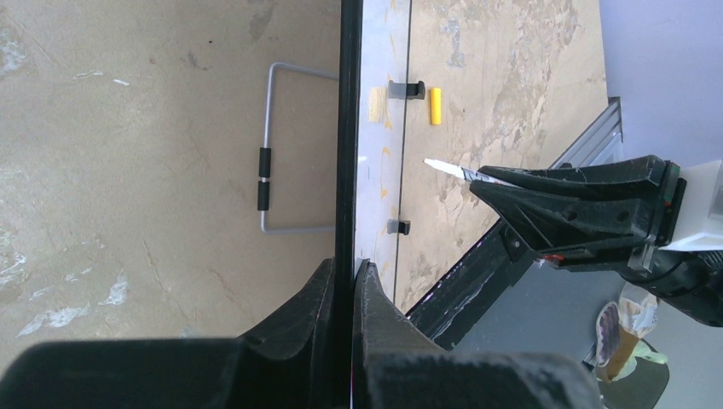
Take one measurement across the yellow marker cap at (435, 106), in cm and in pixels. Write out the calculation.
Actual size ≈ 4.2 cm
Opposite edges: (435, 88), (435, 124)
Size in pixels = 124 − 88 = 36 px
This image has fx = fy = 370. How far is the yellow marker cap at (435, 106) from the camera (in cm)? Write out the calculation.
Depth = focal length × actual size / size in pixels = 370 × 4.2 / 36 = 43.2 cm
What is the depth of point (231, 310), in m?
0.34
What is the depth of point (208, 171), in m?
0.31
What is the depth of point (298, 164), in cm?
35.1
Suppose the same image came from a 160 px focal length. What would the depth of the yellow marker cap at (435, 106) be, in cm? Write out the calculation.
Depth = focal length × actual size / size in pixels = 160 × 4.2 / 36 = 18.7 cm
